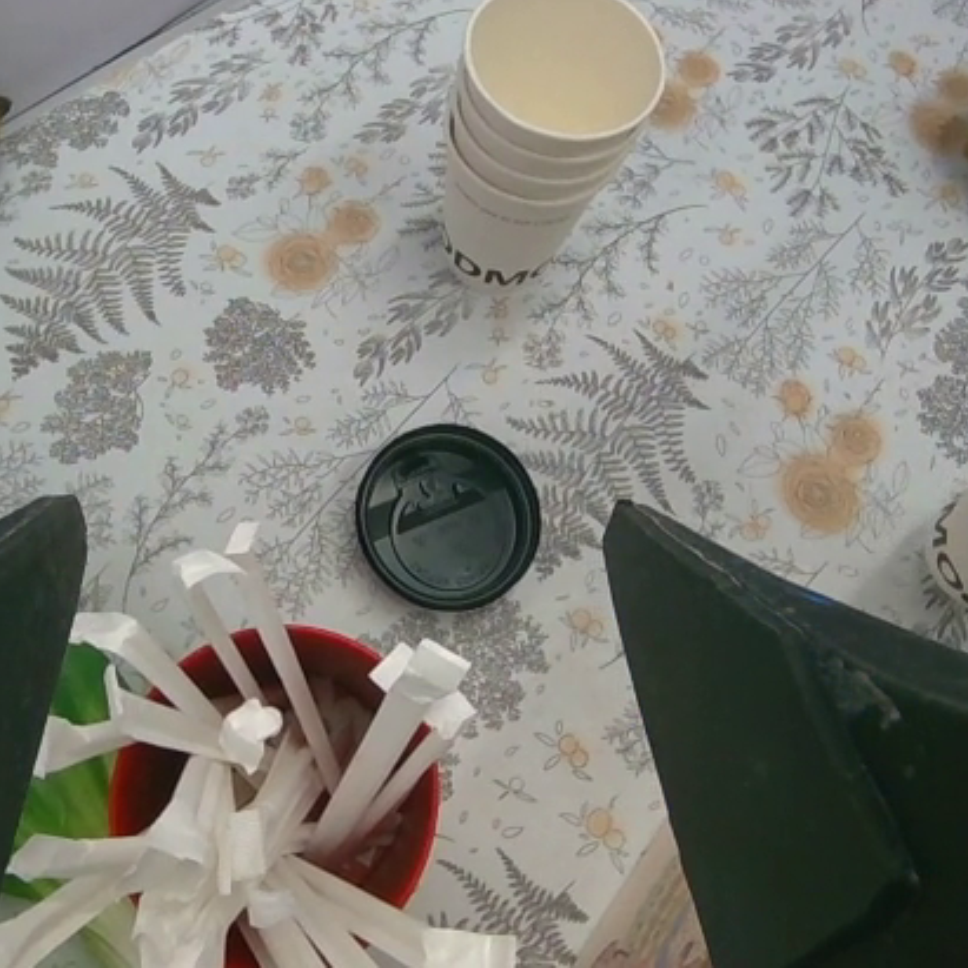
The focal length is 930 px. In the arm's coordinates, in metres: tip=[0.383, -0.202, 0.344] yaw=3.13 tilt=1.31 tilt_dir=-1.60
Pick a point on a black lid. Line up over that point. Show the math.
Black lid: at (448, 502)
Where the gripper would land: (317, 691)
Error right in the image ≈ 0.067 m
Error up in the image ≈ 0.108 m
Image right, in the arm's axes = (cos(yaw), sin(yaw)) = (cos(3.13), sin(3.13)) = (-1.000, 0.012)
Image up, in the arm's axes = (-sin(yaw), cos(yaw)) = (-0.012, -1.000)
Move = error right * image right + error up * image up = 0.067 * (-1.000, 0.012) + 0.108 * (-0.012, -1.000) = (-0.068, -0.107) m
New position = tip + move = (0.383, -0.202) + (-0.068, -0.107) = (0.315, -0.309) m
Distance to move = sqrt((-0.068)^2 + (-0.107)^2) = 0.127 m
Lined up to begin with (within 0.02 m)? 0.127 >= 0.02, so no
